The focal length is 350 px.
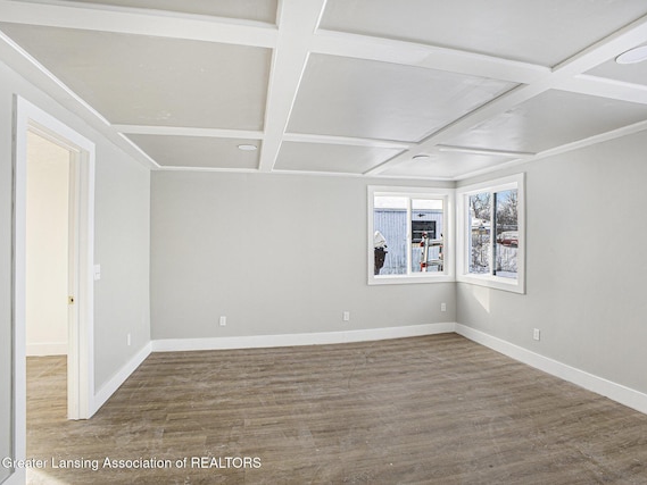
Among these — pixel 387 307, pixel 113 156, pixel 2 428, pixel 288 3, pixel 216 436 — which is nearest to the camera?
pixel 288 3

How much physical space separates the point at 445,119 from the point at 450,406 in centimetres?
241

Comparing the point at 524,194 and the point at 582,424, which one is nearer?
the point at 582,424

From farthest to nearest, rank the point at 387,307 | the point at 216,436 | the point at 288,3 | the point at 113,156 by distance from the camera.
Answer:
the point at 387,307, the point at 113,156, the point at 216,436, the point at 288,3

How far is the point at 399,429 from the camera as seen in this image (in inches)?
106

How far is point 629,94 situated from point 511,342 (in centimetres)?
306

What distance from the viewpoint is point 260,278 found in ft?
15.8

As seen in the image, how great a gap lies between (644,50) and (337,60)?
4.86 feet

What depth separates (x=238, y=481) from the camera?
2127 millimetres

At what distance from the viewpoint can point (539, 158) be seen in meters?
3.90

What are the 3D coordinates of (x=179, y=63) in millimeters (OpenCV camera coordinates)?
(-752, -937, 1858)

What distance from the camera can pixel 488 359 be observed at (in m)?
4.23

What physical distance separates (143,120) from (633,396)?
15.3 feet

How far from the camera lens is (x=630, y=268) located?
3.04 m

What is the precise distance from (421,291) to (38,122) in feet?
15.5

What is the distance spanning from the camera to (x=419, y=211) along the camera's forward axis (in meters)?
5.49

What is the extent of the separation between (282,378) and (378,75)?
300 cm

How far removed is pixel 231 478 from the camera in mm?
2149

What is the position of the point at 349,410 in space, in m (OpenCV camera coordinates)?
(0.22, 1.43, 3.00)

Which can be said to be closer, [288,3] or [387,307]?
[288,3]

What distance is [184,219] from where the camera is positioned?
4.64 m

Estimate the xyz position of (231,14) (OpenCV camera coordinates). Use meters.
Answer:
(-0.38, -0.95, 1.47)

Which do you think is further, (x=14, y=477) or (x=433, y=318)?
(x=433, y=318)
